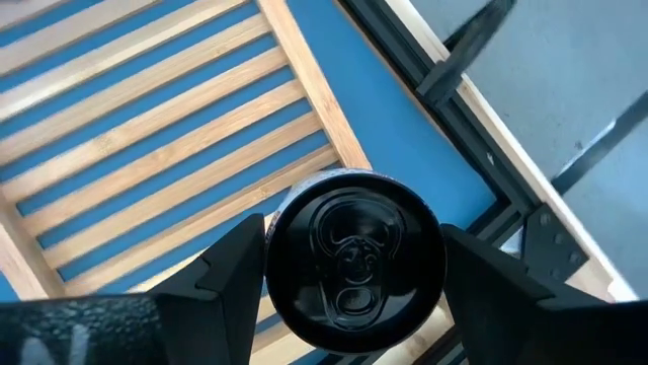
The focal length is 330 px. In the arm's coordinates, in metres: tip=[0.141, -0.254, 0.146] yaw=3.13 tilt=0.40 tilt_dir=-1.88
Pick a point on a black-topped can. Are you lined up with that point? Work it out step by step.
Black-topped can: pixel (356, 252)
Spot straight below the gripper: (358, 239)
Offset right in the image: about -0.004 m
Offset up in the image: about -0.001 m
Image right, in the arm's axes = (cos(yaw), sin(yaw)) = (cos(3.13), sin(3.13)) = (-1.000, 0.012)
Image up, in the arm's axes = (-sin(yaw), cos(yaw)) = (-0.012, -1.000)
Move = offset right * image right + offset up * image up = -0.004 * (-1.000, 0.012) + (-0.001) * (-0.012, -1.000) = (0.004, 0.001) m
New position = tip + move = (0.141, -0.254) + (0.004, 0.001) = (0.145, -0.253) m
Length of the move = sqrt(0.004^2 + 0.001^2) = 0.004 m
Lined up (within 0.02 m)? 0.004 < 0.02, so yes
